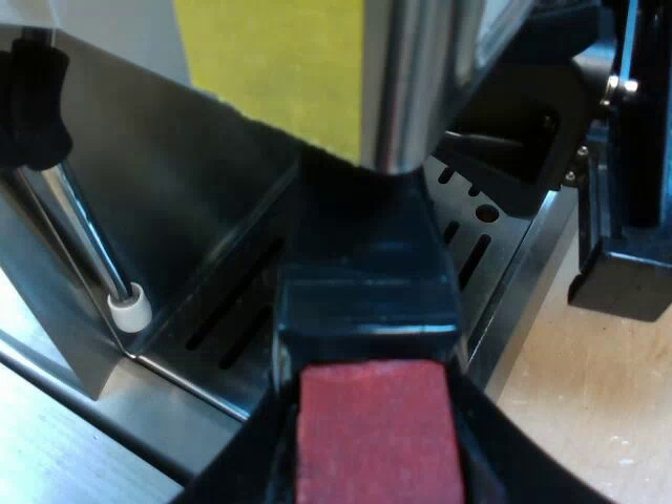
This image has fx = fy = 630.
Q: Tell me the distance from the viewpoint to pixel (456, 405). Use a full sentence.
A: In this image, the depth of pixel (456, 405) is roughly 96 millimeters.
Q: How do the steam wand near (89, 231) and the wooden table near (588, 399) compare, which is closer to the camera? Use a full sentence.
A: Looking at the steam wand near (89, 231) and the wooden table near (588, 399), the camera sits closer to the steam wand.
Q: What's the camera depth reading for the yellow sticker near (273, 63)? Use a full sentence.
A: The yellow sticker near (273, 63) lies at roughly 77 millimeters from the camera.
